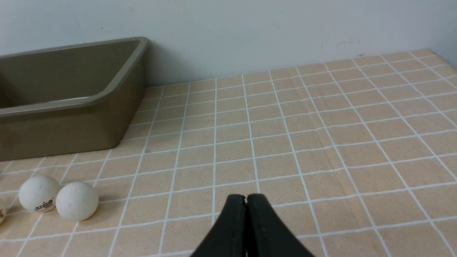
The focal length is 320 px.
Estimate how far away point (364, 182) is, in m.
0.329
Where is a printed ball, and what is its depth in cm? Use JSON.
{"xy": [76, 201], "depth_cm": 31.9}
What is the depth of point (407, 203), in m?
0.300
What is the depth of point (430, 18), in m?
0.531
